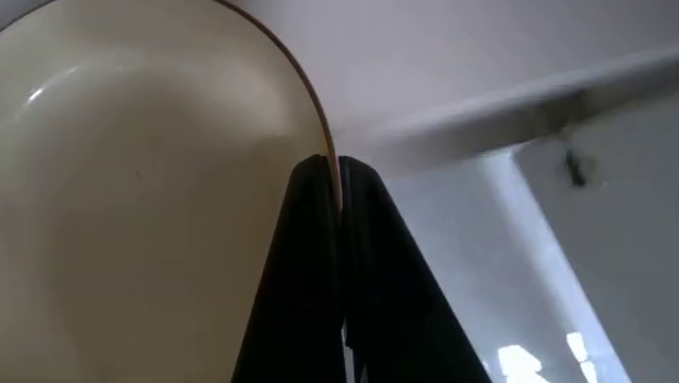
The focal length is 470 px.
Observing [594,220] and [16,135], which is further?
[594,220]

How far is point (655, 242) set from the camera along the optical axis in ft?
0.818

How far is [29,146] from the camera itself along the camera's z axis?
17.0 cm

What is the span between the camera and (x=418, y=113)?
172 mm

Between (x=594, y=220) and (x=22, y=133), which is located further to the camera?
(x=594, y=220)

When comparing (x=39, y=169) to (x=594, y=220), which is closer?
(x=39, y=169)

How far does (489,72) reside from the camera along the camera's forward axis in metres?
0.170

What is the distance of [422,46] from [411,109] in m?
0.023

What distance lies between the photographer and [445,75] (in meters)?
0.171

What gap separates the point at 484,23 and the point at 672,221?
0.138m

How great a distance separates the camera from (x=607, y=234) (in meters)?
0.295

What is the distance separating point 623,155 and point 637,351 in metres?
0.161

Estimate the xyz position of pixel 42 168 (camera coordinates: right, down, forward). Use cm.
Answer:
(-11.2, -0.9, 16.9)

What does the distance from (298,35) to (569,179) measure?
0.212 meters

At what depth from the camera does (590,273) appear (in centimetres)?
35.1

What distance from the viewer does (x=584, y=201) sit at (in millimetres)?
305

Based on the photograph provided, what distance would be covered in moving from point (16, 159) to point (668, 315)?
329mm

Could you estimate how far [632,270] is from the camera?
0.287m

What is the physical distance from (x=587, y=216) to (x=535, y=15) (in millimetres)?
182

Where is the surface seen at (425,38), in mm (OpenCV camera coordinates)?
(30, -55, 172)

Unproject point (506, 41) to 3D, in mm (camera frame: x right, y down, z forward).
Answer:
(58, -53, 169)
